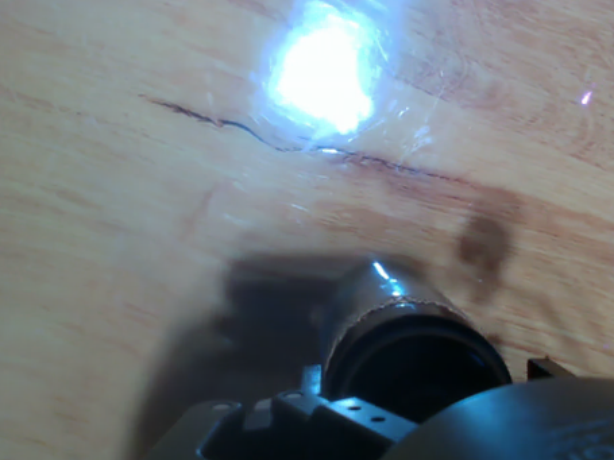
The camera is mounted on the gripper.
Operator: More than 0.1 m between the camera and the spot at (261, 225)?
Robot: Yes
Operator: Where along the depth axis is the spot at (80, 76), counting from the camera?
Robot: 0.303 m
Operator: Estimate depth: the spot at (499, 285).
Robot: 0.316 m
